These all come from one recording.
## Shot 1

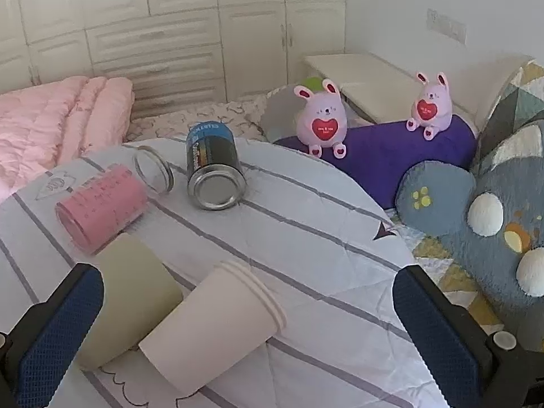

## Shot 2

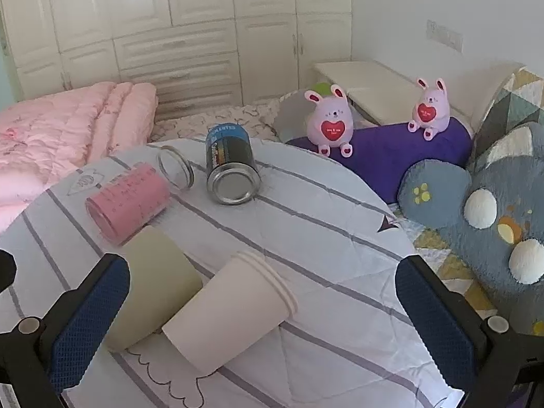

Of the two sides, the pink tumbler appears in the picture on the left.
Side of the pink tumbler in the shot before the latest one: left.
